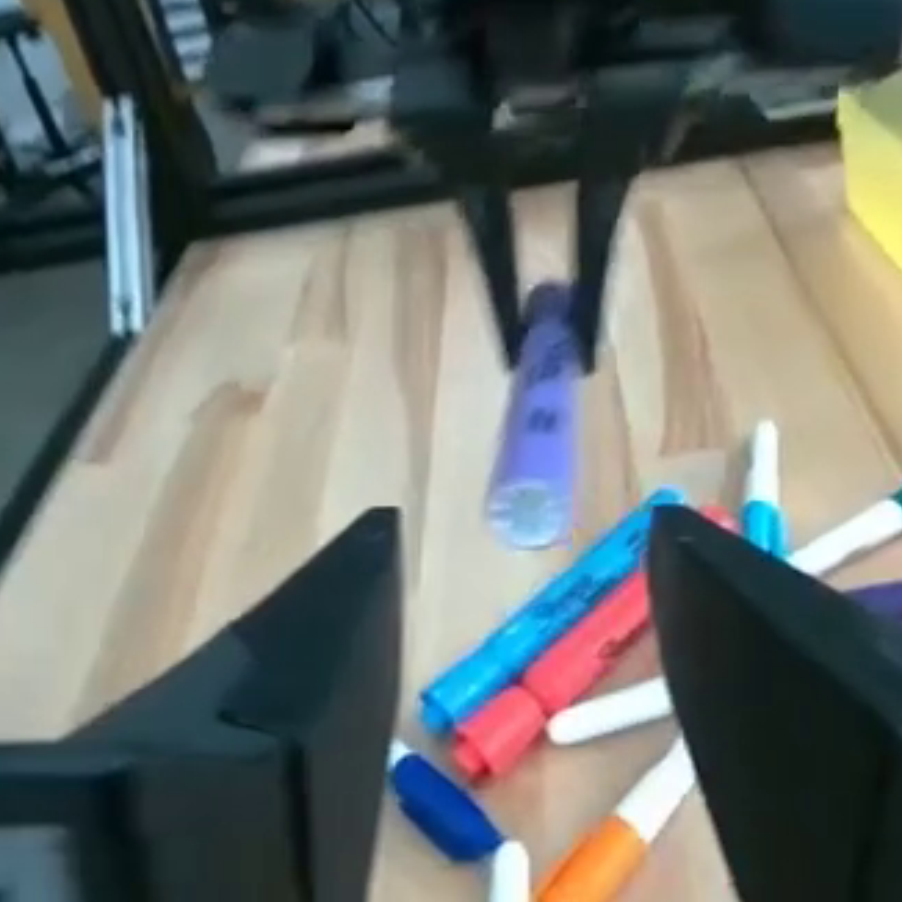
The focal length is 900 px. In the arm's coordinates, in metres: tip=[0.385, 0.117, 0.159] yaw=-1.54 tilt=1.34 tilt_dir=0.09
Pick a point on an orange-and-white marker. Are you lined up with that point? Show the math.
Orange-and-white marker: at (643, 809)
Spot straight below the gripper: below the picture
Error right in the picture ~ 0.003 m
Error up in the picture ~ 0.060 m
Picture right, in the arm's axes = (cos(yaw), sin(yaw)) = (cos(-1.54), sin(-1.54)) = (0.031, -1.000)
Picture up, in the arm's axes = (-sin(yaw), cos(yaw)) = (1.000, 0.031)
Move = error right * picture right + error up * picture up = 0.003 * (0.031, -1.000) + 0.060 * (1.000, 0.031) = (0.060, -0.001) m
Target = tip + move = (0.385, 0.117) + (0.060, -0.001) = (0.445, 0.116) m
Distance to move = sqrt(0.060**2 + (-0.001)**2) = 0.060 m
Lined up (within 0.02 m)? 0.060 >= 0.02, so no
